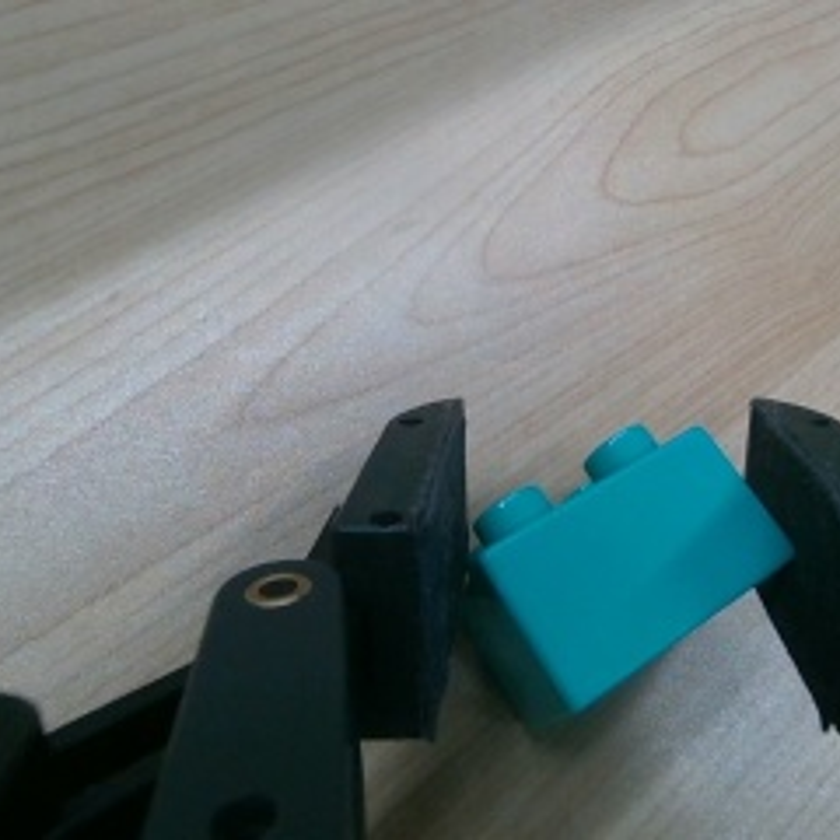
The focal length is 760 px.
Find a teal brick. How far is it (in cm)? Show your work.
Pixel: (614, 572)
Endpoints: (561, 503), (667, 646)
Size in pixels = √((667 - 561)² + (646 - 503)²) = 178 px
Physical size ≈ 1.7 cm
Distance from the camera = focal length × physical size / size in pixels = 760 × 1.7 / 178 = 7.3 cm
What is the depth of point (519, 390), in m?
0.122
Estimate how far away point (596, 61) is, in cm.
15.3
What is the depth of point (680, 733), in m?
0.107
